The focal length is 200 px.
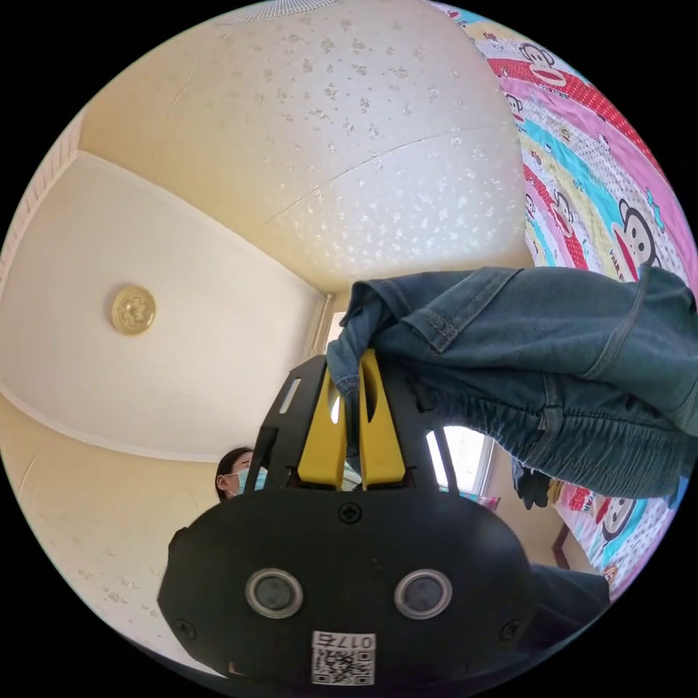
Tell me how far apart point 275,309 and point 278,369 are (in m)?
0.716

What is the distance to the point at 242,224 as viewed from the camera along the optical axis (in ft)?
4.802

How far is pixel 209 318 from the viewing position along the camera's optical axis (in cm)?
156.2

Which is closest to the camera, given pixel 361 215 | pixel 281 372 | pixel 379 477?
pixel 379 477

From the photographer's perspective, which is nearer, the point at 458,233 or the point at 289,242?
the point at 458,233

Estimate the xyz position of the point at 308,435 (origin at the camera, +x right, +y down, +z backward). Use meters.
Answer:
(-0.016, 0.030, -0.071)

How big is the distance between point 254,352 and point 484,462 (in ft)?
7.793

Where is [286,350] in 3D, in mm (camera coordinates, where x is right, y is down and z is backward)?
(-796, -61, -2408)

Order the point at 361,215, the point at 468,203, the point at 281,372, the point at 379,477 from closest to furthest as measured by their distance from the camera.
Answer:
1. the point at 379,477
2. the point at 468,203
3. the point at 361,215
4. the point at 281,372

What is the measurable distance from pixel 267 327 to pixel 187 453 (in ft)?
5.114

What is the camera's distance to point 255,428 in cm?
214.0

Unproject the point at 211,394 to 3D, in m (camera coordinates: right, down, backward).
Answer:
(-1.347, 0.381, -1.667)

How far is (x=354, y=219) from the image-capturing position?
1324 millimetres

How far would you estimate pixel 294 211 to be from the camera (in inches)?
51.64

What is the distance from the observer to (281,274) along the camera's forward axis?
6.961 ft

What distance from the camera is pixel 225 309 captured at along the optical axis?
5.520ft

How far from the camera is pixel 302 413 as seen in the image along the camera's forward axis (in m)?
0.079

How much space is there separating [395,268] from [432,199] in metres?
0.853

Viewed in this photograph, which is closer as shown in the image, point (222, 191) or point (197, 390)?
point (222, 191)

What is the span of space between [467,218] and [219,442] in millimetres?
2923

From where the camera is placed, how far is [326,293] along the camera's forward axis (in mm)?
2686

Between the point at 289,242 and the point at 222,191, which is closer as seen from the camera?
the point at 222,191

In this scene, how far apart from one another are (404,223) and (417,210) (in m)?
0.158
